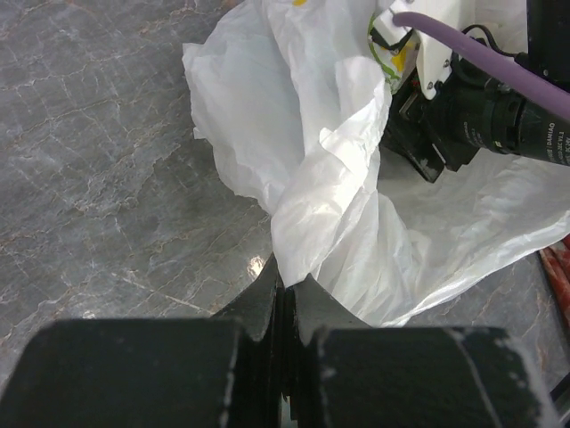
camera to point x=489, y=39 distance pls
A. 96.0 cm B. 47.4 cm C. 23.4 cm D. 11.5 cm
C.

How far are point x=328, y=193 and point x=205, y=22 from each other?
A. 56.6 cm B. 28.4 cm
B.

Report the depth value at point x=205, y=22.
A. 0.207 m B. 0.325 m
B.

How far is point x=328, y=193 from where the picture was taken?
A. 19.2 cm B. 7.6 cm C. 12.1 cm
C.

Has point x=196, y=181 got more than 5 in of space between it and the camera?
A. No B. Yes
B.

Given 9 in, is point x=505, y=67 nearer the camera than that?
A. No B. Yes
B.

